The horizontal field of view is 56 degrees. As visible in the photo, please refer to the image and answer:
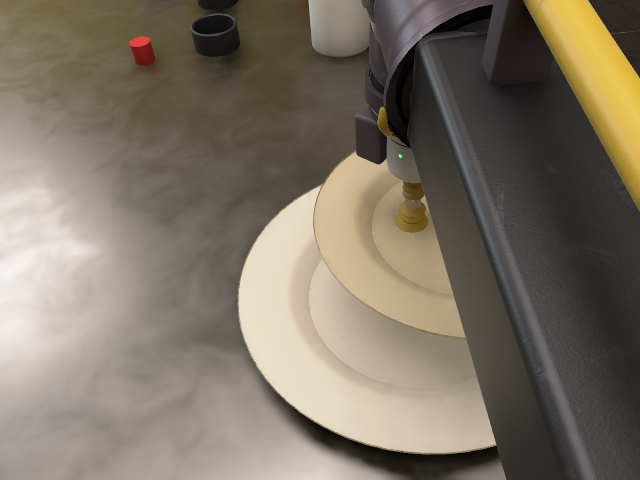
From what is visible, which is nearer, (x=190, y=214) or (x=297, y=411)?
(x=297, y=411)

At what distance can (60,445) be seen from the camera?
0.451 m

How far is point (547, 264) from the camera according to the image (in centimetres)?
17.3

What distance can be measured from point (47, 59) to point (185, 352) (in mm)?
567

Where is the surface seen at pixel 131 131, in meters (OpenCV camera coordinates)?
(-0.224, -0.129, 0.722)

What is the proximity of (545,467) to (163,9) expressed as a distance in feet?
3.077

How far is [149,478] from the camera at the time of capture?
429 millimetres

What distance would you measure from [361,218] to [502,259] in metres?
0.284

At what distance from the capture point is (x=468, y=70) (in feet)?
0.736

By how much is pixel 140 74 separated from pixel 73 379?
0.465m

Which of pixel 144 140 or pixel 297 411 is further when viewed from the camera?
pixel 144 140

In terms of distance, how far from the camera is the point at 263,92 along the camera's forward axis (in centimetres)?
76.1

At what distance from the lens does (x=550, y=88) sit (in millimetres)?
216

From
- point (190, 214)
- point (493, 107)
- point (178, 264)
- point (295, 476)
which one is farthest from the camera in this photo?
point (190, 214)

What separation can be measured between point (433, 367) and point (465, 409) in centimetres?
4.8

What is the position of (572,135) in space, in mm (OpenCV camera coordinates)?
(84, -35, 202)

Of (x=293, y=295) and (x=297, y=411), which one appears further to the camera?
(x=293, y=295)

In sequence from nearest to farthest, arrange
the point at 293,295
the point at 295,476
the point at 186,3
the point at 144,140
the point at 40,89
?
the point at 295,476 → the point at 293,295 → the point at 144,140 → the point at 40,89 → the point at 186,3

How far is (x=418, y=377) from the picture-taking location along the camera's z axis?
465mm

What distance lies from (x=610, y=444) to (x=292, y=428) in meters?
0.331

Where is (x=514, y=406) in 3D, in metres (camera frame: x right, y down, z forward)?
(0.056, 0.048, 0.174)

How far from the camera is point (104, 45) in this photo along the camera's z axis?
2.863 ft

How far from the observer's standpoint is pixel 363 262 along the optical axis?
16.65 inches
